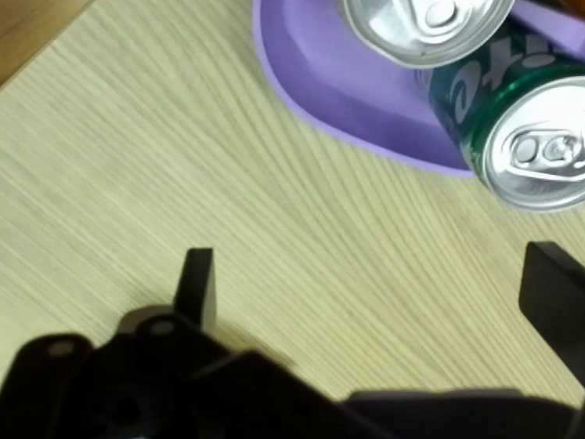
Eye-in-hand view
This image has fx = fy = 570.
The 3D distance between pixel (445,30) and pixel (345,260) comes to 18 centimetres.
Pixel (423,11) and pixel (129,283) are 24 centimetres apart.
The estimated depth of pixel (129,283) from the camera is 36 centimetres.
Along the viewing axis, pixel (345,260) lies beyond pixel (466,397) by 26 centimetres.
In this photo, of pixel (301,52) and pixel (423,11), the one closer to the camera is pixel (423,11).
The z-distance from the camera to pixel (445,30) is 20 centimetres.
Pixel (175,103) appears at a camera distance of 30 centimetres.
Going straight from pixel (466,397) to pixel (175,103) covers 24 centimetres.
